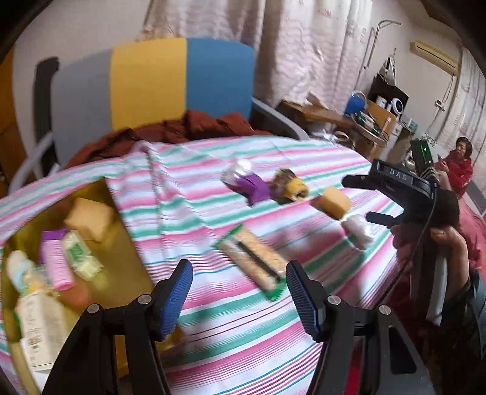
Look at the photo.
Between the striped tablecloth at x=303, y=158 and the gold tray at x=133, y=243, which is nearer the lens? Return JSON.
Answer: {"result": "gold tray"}
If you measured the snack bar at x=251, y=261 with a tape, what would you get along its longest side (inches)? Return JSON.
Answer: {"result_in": 4.2}
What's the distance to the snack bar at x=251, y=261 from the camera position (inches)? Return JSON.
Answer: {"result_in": 9.2}
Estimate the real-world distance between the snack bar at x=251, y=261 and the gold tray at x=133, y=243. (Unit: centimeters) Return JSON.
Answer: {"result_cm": 17.0}
